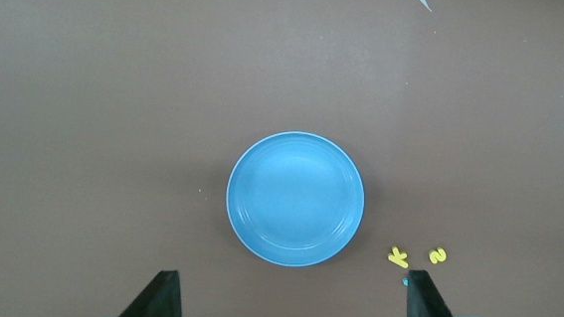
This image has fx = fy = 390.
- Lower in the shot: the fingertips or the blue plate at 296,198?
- the fingertips
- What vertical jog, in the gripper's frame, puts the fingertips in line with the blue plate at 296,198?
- down by 2.8 inches
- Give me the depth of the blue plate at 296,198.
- 22.6 inches
